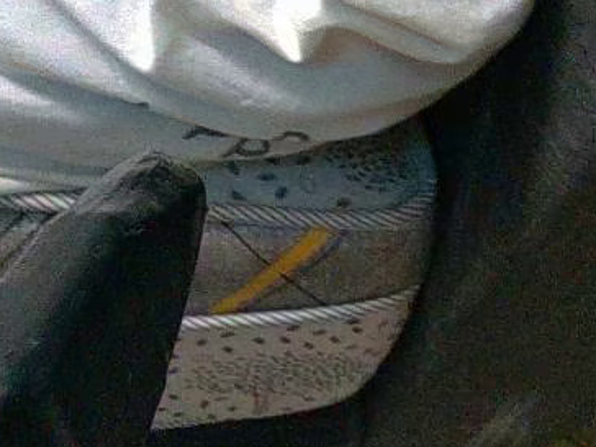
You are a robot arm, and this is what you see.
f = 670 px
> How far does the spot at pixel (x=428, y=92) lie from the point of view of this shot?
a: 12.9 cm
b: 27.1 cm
b
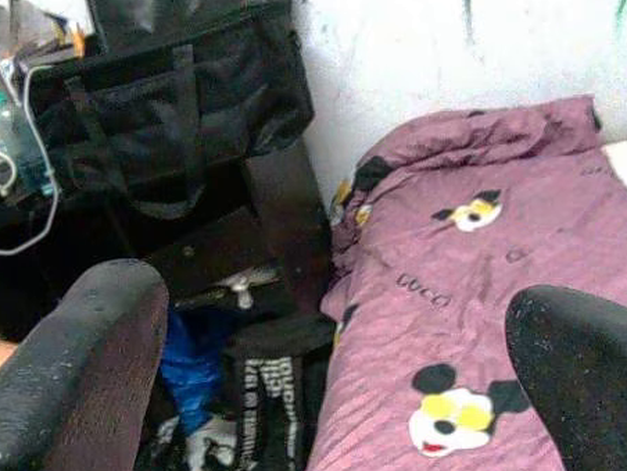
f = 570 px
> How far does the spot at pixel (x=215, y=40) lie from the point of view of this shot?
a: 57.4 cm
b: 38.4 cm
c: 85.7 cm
c
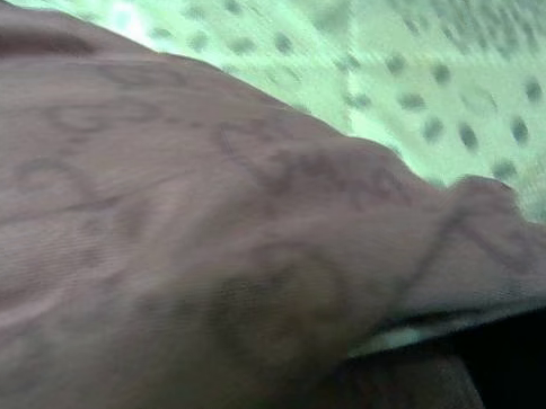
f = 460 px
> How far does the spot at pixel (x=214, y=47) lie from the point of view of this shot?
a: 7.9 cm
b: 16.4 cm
b
